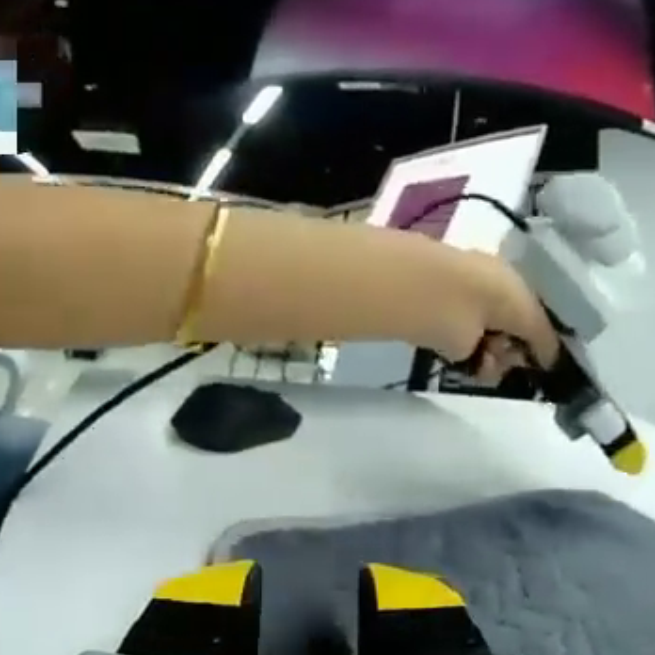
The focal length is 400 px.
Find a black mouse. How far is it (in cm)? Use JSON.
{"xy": [224, 415], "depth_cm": 27.5}
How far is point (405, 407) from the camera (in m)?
0.454
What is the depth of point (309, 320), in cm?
15.8
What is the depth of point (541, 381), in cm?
21.6
